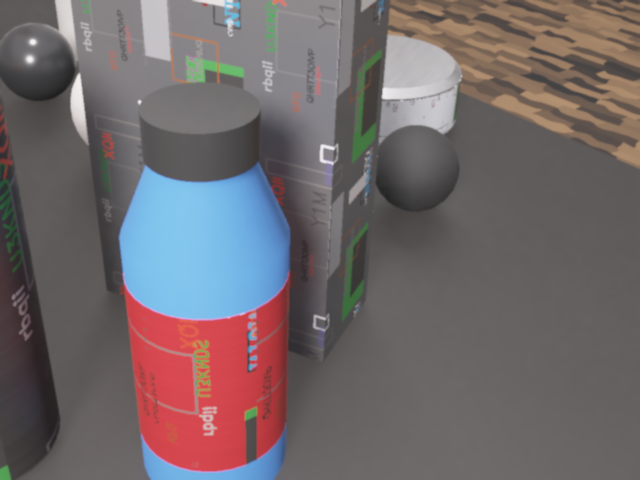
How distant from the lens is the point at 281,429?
0.266 metres

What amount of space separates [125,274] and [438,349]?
0.459 ft

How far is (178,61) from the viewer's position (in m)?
0.277

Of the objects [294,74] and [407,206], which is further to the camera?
[407,206]

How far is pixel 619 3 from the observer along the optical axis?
9.735ft

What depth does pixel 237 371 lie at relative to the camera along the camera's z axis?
23.5 cm

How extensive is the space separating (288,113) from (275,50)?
20 millimetres

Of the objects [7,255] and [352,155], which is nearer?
[7,255]

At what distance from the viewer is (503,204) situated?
0.417m

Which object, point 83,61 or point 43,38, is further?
point 43,38

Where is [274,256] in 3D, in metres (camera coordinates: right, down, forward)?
(-0.012, 0.004, 0.225)

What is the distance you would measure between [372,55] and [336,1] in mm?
38

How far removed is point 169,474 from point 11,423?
0.158ft

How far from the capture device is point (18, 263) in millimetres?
235

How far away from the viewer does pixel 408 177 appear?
0.384 meters

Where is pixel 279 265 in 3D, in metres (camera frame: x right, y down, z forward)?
(-0.011, 0.007, 0.229)

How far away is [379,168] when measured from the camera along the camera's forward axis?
0.393 m
